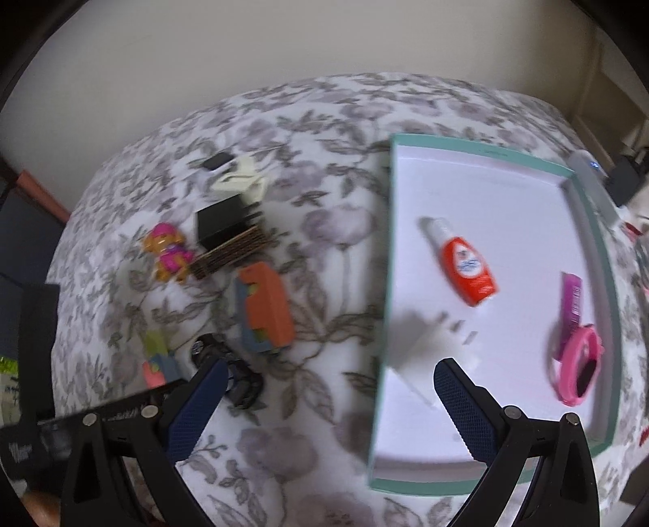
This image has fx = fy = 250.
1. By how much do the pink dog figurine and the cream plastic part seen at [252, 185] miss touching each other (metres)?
0.058
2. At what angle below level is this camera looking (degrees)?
62
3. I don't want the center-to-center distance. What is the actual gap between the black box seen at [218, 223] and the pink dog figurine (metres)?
0.021
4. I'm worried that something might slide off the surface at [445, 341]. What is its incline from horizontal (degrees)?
2
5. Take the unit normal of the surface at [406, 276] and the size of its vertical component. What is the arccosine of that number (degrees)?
1
